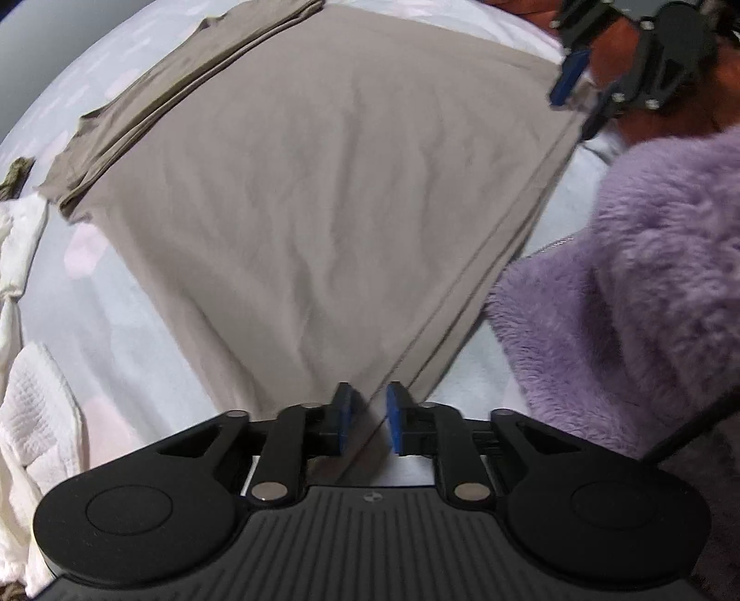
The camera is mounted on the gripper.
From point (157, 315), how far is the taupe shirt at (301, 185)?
approx. 0.113 metres

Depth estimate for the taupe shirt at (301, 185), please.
approx. 0.191 metres

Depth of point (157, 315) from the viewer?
approx. 0.168 metres

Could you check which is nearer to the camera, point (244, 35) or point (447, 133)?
point (447, 133)

